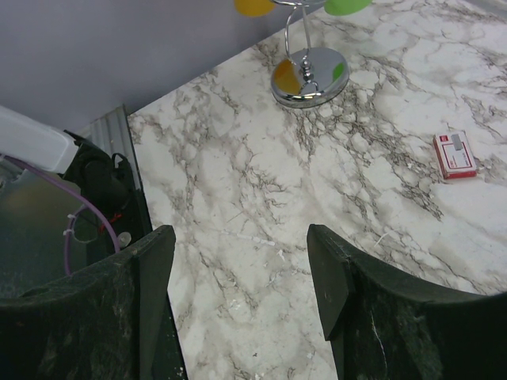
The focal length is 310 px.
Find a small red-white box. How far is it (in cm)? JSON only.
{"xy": [453, 150], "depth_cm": 41.7}
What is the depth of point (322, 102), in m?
0.552
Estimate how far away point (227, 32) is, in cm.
71.1
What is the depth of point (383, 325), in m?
0.066
